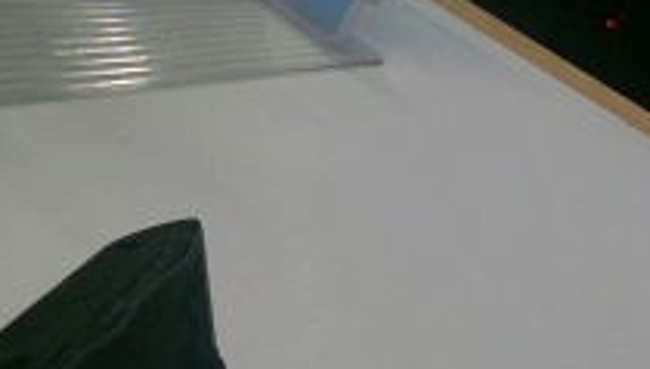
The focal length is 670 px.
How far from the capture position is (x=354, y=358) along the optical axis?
22.5 centimetres

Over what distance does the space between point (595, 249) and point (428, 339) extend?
0.12 m

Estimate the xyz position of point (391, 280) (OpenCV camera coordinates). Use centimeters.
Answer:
(2.6, 3.7, 26.0)

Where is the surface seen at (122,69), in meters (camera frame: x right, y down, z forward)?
(-0.094, -0.054, 0.344)

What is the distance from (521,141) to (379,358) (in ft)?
0.66

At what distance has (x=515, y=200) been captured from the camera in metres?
0.33

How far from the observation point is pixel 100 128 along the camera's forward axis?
304 millimetres

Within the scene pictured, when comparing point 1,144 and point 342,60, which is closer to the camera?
point 1,144

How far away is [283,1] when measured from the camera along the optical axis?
439mm

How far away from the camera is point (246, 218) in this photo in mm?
273

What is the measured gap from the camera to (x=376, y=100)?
380 mm

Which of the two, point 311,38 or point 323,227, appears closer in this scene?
point 323,227

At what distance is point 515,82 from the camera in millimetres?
450

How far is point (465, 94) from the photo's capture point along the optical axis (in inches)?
16.37

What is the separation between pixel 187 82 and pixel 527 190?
179mm

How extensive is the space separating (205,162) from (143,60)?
0.288ft

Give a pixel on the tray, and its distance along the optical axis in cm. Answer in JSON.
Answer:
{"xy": [100, 51], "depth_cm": 35.5}

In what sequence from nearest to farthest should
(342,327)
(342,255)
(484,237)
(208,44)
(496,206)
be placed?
(342,327)
(342,255)
(484,237)
(496,206)
(208,44)
